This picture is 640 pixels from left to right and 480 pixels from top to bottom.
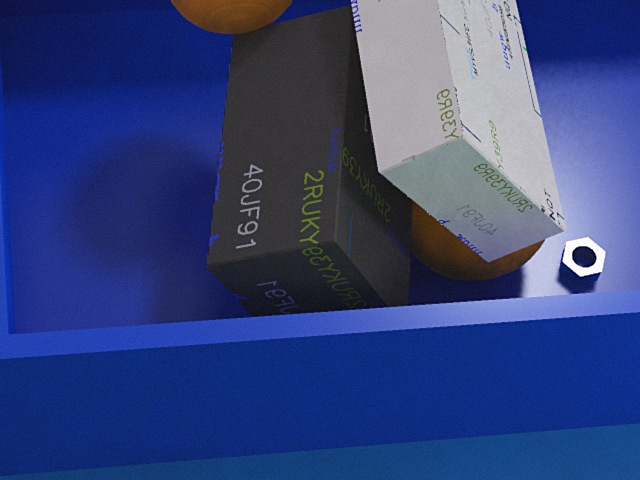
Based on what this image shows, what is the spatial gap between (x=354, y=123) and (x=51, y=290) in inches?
6.93

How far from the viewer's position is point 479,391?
802 mm

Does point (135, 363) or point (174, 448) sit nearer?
point (135, 363)

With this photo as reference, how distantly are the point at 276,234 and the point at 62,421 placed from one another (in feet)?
0.398

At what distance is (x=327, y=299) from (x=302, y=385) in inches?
1.54

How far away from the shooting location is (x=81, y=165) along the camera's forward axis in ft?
2.940

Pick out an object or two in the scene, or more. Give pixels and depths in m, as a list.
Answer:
- nut [585, 251]: 0.894 m

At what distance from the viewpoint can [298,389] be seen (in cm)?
77.6

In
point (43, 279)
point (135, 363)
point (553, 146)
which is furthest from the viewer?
point (553, 146)

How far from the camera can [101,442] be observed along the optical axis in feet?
2.619

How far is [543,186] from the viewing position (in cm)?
78.6

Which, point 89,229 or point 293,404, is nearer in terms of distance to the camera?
point 293,404

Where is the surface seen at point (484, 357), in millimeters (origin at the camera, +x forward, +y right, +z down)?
(771, 69, 50)

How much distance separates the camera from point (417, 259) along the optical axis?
888 millimetres

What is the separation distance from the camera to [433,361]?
0.768 m

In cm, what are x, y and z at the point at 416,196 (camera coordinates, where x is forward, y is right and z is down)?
(75.3, 4.0, -1.8)

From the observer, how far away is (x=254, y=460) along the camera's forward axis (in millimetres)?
832

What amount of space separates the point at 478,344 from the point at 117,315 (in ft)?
0.620
